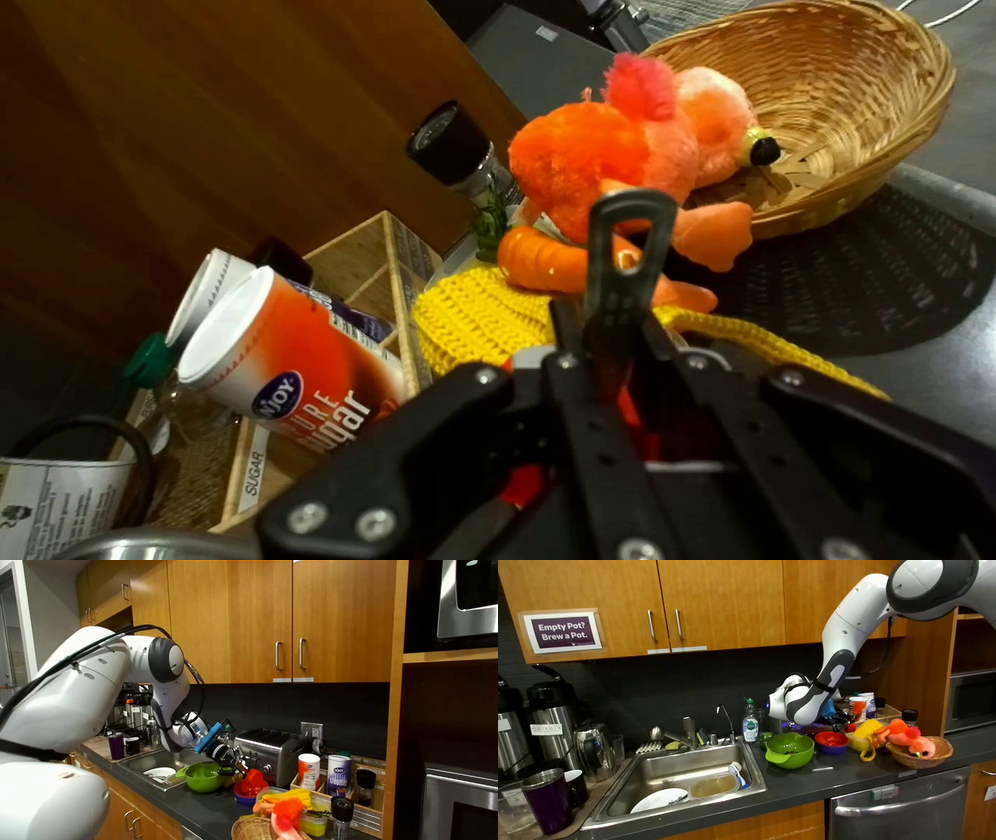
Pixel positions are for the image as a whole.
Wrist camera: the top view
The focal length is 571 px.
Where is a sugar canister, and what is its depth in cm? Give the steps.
Position in the image: (312, 361)
Edge pixels: (260, 422), (333, 316)
Size in pixels = √((333 − 260)² + (422 − 316)²) = 129 px
Actual size ≈ 6.9 cm
Depth = focal length × actual size / size in pixels = 571 × 6.9 / 129 = 30.5 cm
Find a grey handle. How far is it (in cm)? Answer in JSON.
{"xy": [621, 299], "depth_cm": 14.2}
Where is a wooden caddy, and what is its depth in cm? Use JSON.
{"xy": [411, 264], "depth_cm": 50.1}
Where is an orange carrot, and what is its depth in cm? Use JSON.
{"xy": [536, 260], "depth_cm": 33.2}
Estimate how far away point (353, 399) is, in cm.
32.7
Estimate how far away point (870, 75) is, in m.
0.330
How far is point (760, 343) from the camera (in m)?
0.287
